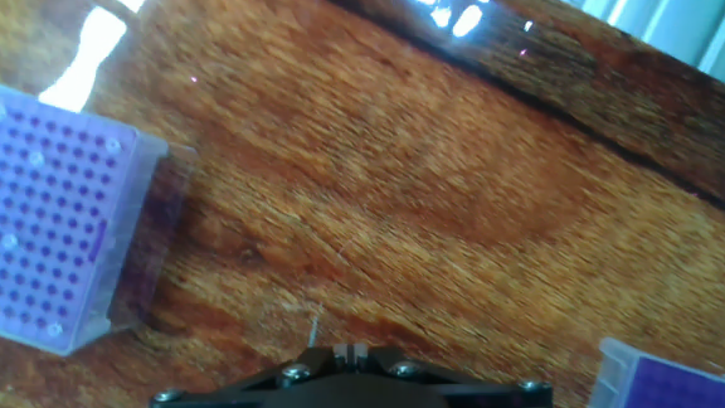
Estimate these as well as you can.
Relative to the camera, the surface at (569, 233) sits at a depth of 33 centimetres.
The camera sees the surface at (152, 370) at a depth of 33 centimetres.
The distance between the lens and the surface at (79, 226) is 29 centimetres.
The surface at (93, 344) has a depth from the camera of 34 centimetres.
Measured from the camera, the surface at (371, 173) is 33 centimetres away.
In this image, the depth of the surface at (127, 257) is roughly 34 centimetres.
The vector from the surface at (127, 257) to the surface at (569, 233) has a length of 26 centimetres.
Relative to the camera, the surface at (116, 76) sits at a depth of 34 centimetres.
